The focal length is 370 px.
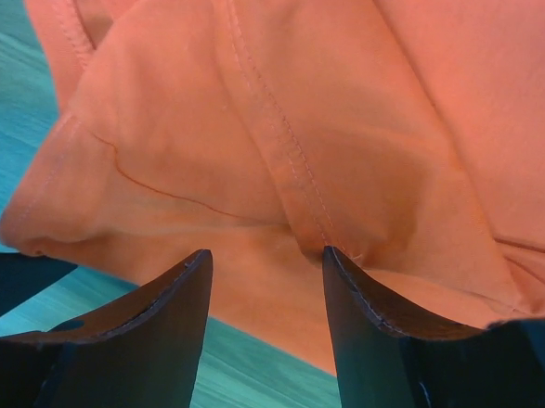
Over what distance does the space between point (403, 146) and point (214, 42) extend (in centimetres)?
8.4

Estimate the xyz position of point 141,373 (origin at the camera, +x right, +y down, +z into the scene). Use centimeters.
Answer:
(-2.6, 3.4, 7.3)

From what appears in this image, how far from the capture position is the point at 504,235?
0.463 ft

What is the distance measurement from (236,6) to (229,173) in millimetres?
65

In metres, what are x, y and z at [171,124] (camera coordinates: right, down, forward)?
(-0.044, -0.034, 0.160)

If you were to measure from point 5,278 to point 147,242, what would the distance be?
0.272 feet

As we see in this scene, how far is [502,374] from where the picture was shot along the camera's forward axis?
0.03 m

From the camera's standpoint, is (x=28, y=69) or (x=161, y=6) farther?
(x=28, y=69)

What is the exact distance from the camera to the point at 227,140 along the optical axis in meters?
0.16

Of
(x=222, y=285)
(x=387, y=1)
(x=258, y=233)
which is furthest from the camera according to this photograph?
(x=222, y=285)

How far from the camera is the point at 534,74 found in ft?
0.40

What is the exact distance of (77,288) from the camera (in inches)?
10.28

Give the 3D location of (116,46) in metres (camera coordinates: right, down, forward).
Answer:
(-0.064, -0.065, 0.152)

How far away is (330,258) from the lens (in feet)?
0.43

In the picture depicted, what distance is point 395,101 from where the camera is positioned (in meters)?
0.13

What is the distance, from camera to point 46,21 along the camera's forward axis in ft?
0.54

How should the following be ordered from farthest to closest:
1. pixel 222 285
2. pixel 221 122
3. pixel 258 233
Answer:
pixel 222 285 > pixel 258 233 > pixel 221 122

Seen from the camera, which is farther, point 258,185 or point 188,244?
point 188,244

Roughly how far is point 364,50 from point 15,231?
197 mm

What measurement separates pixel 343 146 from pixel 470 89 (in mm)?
49

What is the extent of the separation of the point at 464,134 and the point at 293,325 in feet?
0.42

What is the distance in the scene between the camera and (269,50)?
5.41 inches

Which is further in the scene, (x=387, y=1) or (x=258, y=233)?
(x=258, y=233)
